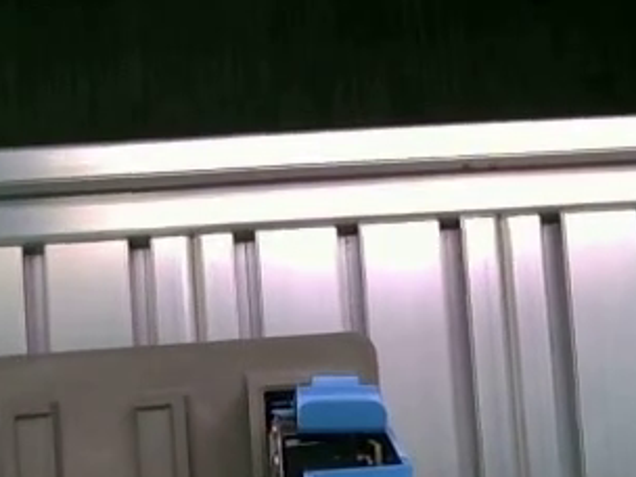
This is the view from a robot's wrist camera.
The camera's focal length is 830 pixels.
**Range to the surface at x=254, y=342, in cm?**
Somewhere near 30.1 cm.

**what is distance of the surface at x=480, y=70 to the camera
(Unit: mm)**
Approximately 1190 mm.

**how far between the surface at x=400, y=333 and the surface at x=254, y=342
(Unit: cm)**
Roughly 5.6 cm in a straight line.

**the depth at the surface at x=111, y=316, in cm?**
It's roughly 30.7 cm from the lens.

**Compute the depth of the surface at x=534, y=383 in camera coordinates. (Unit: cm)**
31.1 cm.

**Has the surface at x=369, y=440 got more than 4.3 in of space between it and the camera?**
yes

